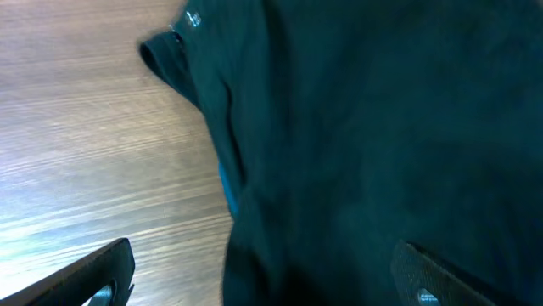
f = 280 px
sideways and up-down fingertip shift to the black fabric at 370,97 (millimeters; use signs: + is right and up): (70, 26)
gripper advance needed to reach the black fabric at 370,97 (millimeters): 120
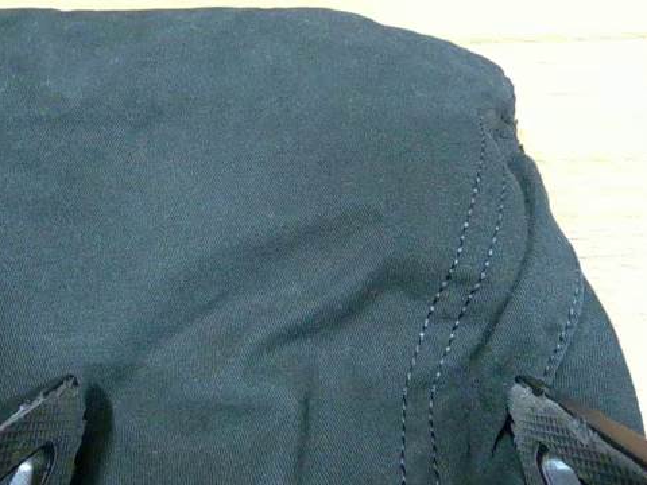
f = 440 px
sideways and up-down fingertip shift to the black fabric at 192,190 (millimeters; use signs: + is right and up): (-32, 28)
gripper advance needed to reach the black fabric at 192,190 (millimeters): 55
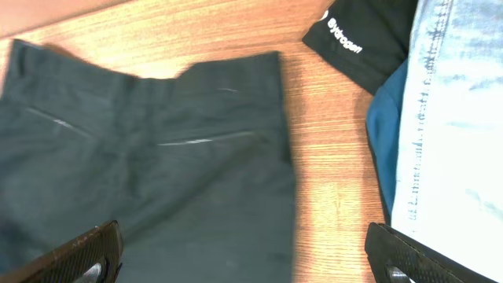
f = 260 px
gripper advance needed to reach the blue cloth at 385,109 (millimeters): 178
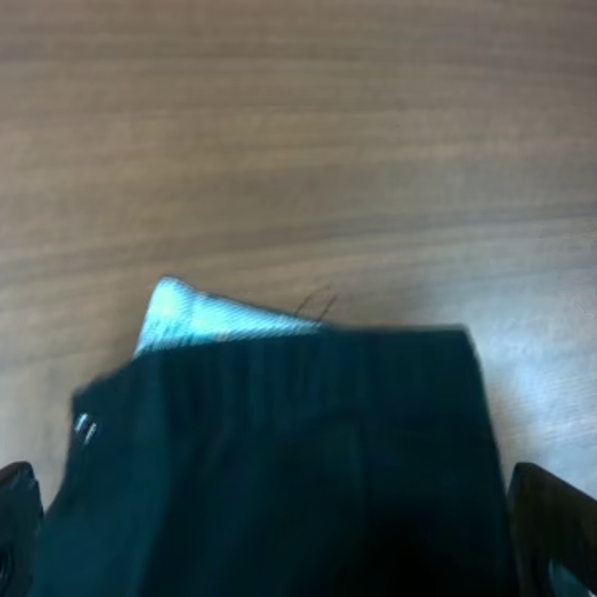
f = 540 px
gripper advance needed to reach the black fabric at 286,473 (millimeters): 150
